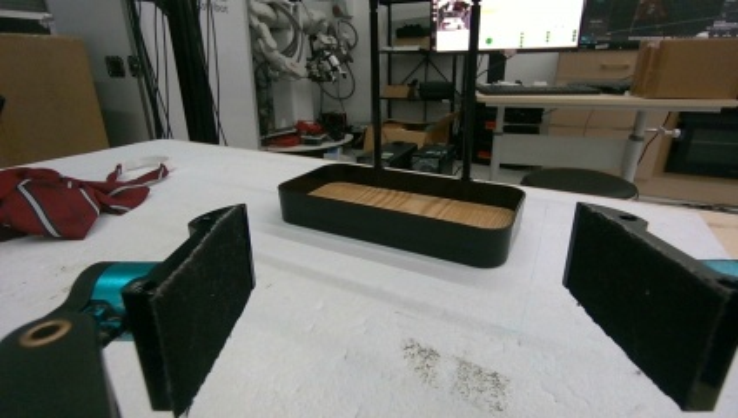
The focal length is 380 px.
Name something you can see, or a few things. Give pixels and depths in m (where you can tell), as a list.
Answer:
- bow tie (53,204)
- black tray (392,230): 0.282 m

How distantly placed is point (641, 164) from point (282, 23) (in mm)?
2623

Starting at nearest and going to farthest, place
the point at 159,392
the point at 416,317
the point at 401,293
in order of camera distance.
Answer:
the point at 159,392
the point at 416,317
the point at 401,293

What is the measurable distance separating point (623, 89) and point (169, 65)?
168.7 centimetres

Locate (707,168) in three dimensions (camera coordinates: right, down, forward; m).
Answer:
(1.815, -0.215, 2.018)

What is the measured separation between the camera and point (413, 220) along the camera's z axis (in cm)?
27.0

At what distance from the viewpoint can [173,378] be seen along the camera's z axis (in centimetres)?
6.2

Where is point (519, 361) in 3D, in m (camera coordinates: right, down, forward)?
(0.071, 0.073, 0.178)

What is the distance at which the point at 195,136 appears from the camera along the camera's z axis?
144.8cm

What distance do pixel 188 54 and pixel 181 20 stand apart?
0.113 meters

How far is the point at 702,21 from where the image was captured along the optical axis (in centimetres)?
135.9

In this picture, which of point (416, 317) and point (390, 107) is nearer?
point (416, 317)

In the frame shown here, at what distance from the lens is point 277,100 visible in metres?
3.143

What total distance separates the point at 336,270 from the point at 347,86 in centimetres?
349.8

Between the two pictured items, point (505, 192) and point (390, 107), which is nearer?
point (505, 192)

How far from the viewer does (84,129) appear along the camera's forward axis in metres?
1.727

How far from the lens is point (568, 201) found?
1.230 ft

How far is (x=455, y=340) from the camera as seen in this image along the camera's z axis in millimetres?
192
